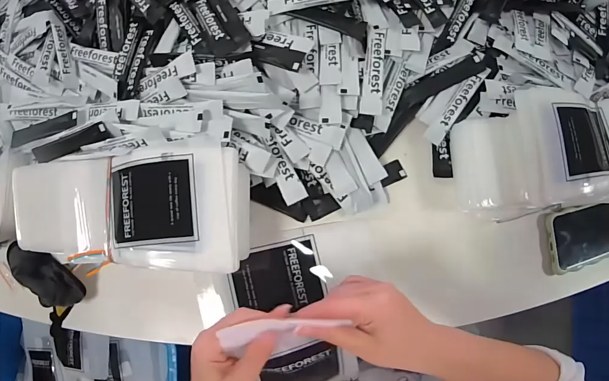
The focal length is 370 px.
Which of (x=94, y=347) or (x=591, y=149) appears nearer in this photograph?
(x=591, y=149)

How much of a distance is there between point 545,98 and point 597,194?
5.26 inches

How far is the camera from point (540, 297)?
36.3cm

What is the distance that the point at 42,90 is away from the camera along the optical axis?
0.388m

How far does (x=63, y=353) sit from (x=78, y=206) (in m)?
0.374

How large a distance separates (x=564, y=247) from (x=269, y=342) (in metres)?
0.366

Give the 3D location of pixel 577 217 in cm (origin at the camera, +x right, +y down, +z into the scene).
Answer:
(34.7, 4.8, 37.6)

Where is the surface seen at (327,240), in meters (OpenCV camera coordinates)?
(0.026, 0.055, 0.405)

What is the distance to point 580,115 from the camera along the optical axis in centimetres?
33.5

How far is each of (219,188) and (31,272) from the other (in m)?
0.284

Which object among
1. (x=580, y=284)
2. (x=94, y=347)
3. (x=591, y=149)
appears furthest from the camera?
(x=94, y=347)

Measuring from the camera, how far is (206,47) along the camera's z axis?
0.378m

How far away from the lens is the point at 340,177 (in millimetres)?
400

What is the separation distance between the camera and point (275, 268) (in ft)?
1.471

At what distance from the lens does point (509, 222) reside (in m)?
0.394

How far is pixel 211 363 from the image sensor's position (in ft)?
0.848

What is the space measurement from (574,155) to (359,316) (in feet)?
0.928

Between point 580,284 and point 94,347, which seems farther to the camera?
point 94,347

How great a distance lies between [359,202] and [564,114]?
0.834ft

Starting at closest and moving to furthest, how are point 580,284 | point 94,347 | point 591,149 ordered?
point 591,149, point 580,284, point 94,347

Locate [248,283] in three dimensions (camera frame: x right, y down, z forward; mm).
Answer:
(-63, 106, 407)

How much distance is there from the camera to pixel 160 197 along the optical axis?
334mm

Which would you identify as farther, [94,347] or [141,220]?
[94,347]
